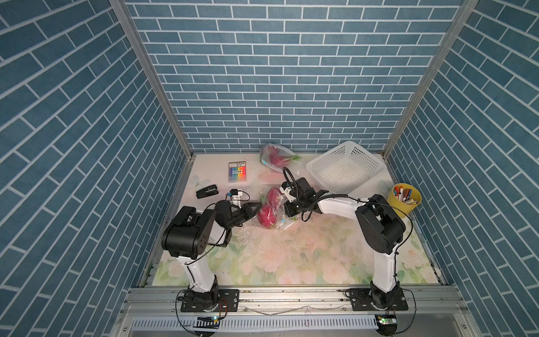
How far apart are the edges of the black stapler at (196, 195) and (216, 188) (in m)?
0.101
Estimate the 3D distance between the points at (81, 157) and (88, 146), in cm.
3.9
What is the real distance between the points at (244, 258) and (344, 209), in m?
0.488
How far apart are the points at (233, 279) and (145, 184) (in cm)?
53.2
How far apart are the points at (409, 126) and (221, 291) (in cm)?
115.7
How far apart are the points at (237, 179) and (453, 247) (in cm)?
98.2
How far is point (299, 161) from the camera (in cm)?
106.2
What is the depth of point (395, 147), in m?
1.196
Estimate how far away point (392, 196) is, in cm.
88.4
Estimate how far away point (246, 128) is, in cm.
113.1
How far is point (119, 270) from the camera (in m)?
0.720
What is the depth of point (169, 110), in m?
1.014
